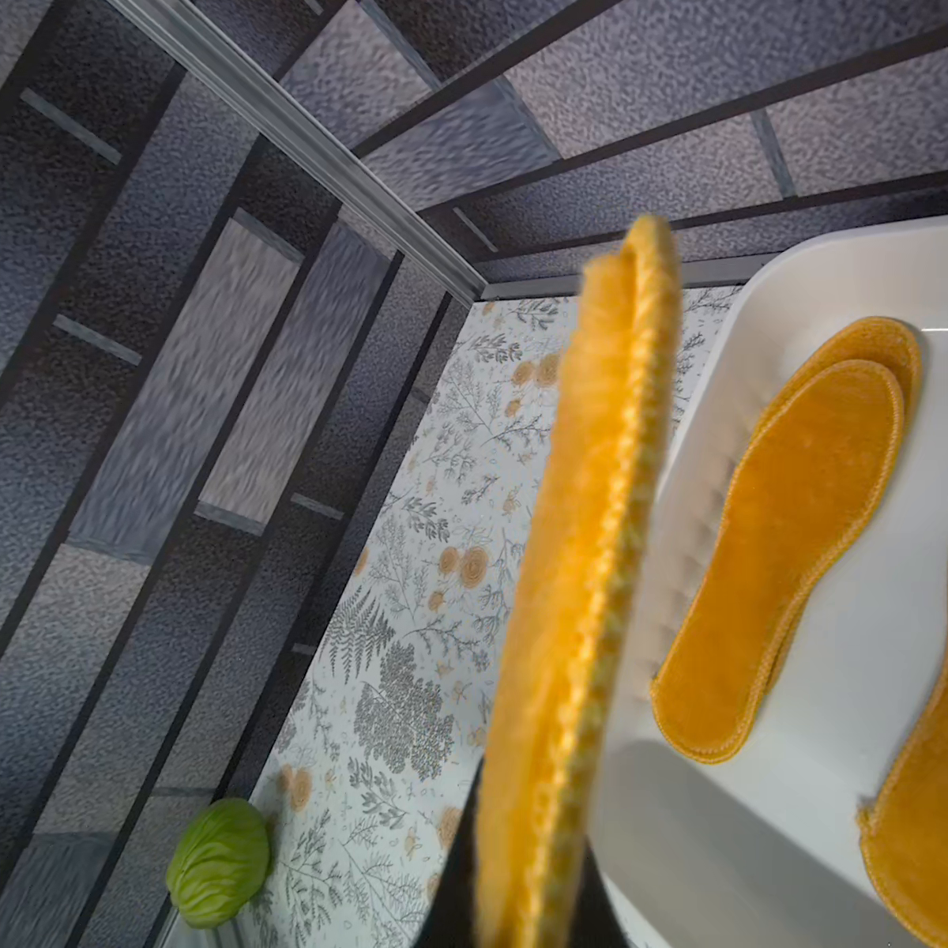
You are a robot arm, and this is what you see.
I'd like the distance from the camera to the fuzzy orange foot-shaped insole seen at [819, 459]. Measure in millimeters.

317

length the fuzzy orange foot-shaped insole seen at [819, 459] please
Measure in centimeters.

27.4

